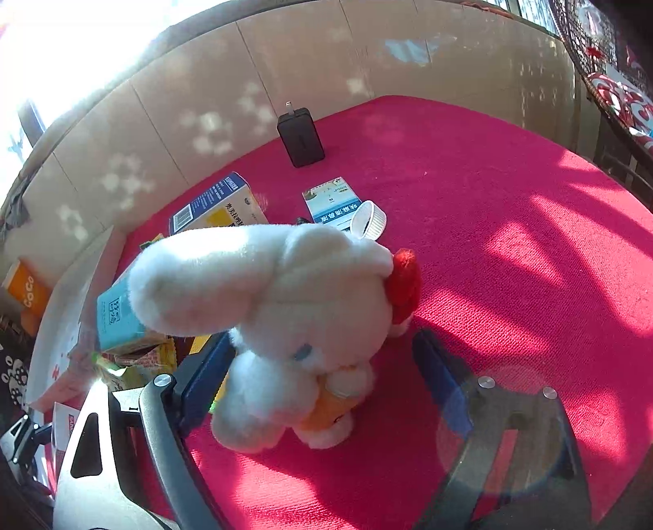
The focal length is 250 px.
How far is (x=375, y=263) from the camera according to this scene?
2.77 inches

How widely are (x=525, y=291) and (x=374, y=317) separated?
0.375 feet

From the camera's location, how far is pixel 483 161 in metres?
0.201

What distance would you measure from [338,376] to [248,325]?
0.036m

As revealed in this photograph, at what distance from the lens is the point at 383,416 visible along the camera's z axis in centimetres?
10.4

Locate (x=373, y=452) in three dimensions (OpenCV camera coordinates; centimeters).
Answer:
(2.4, 8.8, 9.4)

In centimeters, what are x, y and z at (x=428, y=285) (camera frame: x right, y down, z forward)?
(6.4, 1.1, 14.3)

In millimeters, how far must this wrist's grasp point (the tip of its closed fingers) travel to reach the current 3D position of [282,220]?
137

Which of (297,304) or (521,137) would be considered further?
(521,137)

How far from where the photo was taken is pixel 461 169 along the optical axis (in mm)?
202

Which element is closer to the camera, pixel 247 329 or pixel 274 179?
pixel 247 329

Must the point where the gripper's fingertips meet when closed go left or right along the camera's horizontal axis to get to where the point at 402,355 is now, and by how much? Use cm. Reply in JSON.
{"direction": "right", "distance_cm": 4.0}

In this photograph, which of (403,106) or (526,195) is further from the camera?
(403,106)

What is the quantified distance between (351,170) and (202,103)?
0.293 meters

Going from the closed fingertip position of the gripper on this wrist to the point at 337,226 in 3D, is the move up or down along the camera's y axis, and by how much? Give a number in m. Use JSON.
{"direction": "up", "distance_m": 0.062}

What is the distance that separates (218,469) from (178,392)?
0.088 meters

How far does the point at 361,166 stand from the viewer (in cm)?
25.3

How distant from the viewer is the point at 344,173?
0.255 meters

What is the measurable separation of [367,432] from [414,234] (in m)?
0.133

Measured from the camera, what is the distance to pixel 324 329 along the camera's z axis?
6.6 centimetres

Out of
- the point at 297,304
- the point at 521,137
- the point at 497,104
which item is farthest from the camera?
the point at 497,104

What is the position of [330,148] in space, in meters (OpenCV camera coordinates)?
(0.009, -0.157, 0.309)

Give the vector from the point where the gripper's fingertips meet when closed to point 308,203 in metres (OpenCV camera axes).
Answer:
(-0.012, -0.085, 0.062)

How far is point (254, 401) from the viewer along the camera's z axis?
7.2 centimetres

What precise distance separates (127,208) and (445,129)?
1.764 ft

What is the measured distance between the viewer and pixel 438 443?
8.6 centimetres

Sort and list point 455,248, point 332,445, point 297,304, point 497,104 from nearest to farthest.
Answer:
point 297,304 → point 332,445 → point 455,248 → point 497,104
